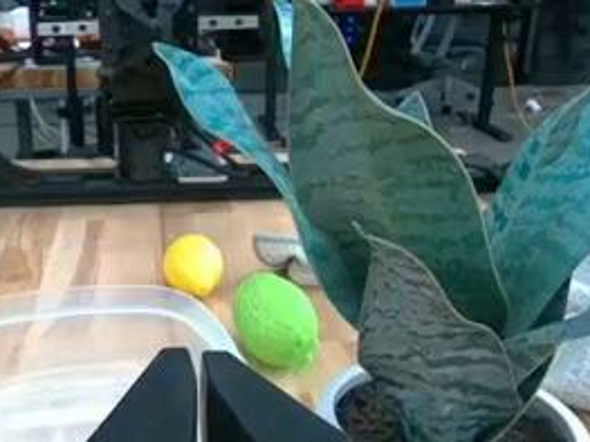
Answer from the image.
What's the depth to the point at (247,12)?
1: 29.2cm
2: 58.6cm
2

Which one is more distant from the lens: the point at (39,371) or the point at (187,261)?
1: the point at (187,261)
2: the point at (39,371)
1

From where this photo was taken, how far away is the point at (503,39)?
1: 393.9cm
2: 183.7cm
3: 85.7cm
1

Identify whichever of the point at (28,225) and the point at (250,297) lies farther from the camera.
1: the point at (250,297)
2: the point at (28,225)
2

